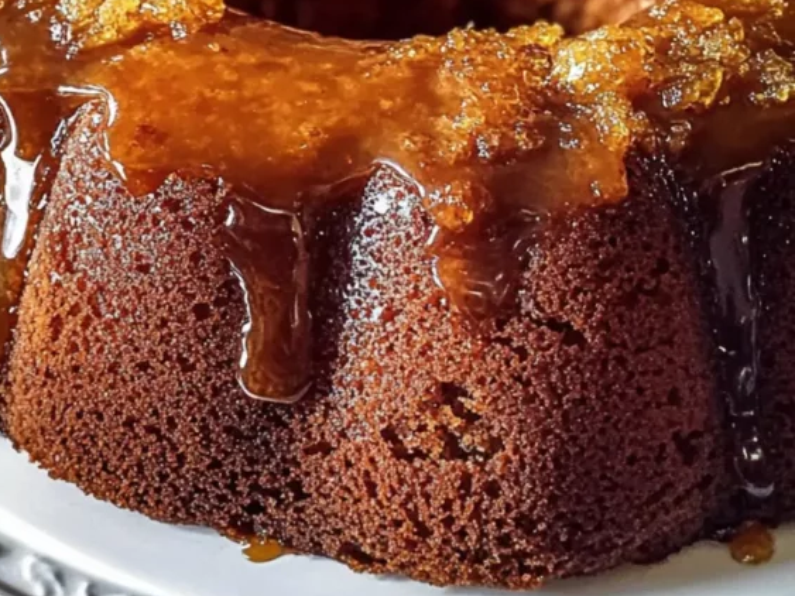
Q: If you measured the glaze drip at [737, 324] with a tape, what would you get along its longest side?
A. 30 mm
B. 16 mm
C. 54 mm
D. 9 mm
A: C.
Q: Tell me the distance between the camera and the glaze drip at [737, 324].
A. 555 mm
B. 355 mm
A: B.
